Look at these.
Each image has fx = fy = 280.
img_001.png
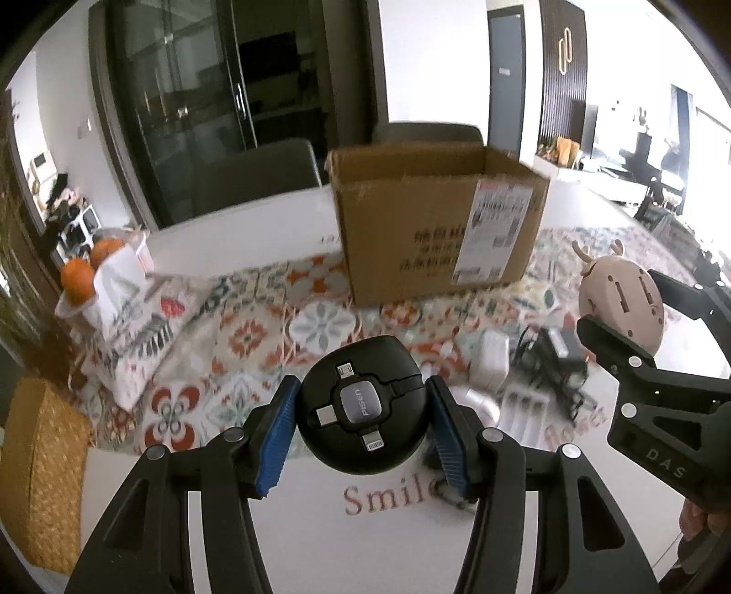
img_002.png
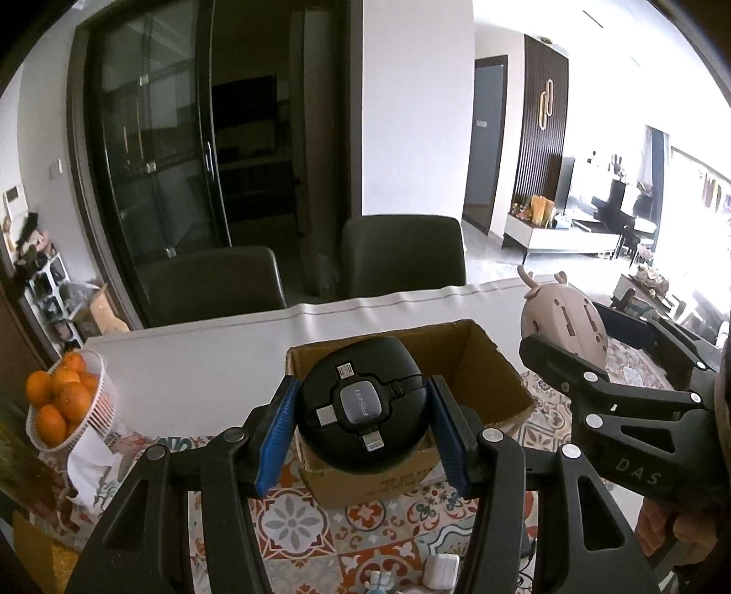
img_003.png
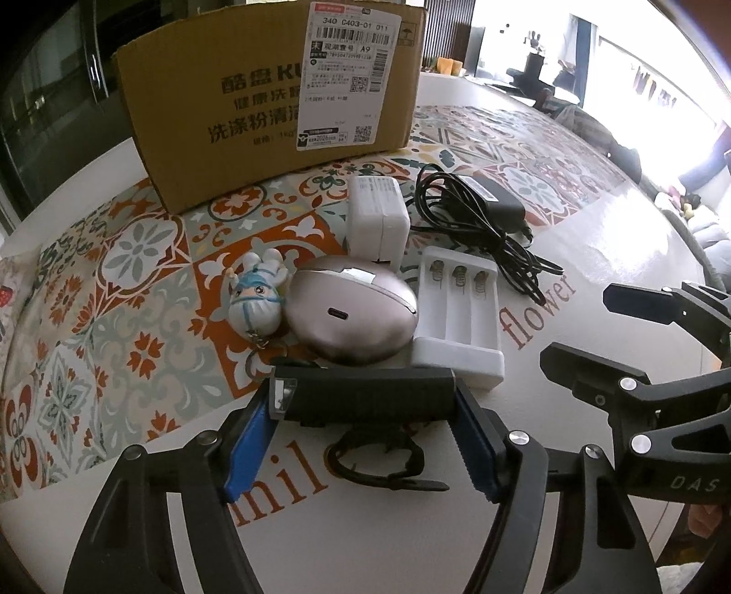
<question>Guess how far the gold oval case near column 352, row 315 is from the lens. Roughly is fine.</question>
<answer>115 mm</answer>
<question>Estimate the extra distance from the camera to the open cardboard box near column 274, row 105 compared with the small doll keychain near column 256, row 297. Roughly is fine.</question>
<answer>35 mm</answer>
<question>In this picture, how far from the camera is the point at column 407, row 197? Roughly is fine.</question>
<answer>206 mm</answer>
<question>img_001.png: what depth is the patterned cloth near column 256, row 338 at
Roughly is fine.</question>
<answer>318 mm</answer>
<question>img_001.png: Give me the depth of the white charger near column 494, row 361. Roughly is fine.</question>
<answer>218 mm</answer>
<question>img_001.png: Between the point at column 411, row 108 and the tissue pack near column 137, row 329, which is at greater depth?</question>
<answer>the point at column 411, row 108</answer>
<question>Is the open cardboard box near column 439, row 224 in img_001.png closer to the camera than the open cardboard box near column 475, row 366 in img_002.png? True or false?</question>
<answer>true</answer>
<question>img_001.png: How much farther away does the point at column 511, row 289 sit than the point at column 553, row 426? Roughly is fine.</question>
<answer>130 mm</answer>
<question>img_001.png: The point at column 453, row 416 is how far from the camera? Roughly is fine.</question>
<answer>84 mm</answer>
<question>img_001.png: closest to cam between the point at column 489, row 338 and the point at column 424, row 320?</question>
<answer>the point at column 489, row 338</answer>
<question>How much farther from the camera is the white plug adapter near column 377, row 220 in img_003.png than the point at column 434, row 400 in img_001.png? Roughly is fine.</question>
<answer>27 mm</answer>
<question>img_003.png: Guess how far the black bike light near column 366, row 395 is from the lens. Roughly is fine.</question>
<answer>98 mm</answer>
